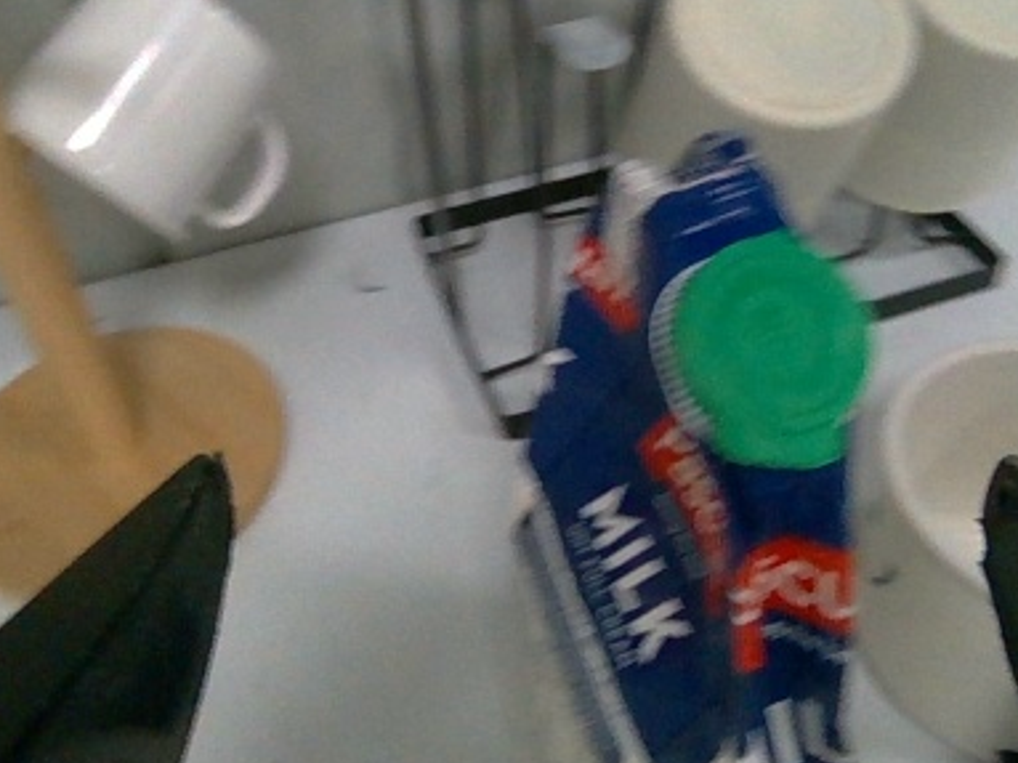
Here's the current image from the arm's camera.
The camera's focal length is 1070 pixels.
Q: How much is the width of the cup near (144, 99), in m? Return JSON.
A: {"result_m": 0.066}
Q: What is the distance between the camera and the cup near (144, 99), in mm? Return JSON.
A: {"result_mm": 309}
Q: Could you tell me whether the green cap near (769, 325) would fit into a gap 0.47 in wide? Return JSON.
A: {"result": false}
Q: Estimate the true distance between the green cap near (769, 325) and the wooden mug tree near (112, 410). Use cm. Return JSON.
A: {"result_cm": 28.5}
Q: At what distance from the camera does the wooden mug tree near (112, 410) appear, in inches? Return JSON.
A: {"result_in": 14.7}
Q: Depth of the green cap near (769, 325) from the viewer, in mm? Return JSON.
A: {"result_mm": 152}
